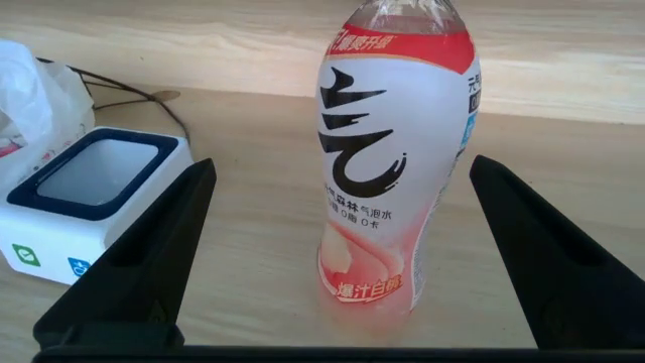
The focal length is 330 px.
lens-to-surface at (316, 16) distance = 17.1 inches
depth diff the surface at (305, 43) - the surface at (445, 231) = 6.7 inches
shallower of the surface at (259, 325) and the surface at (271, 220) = the surface at (259, 325)
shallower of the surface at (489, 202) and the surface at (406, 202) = the surface at (489, 202)
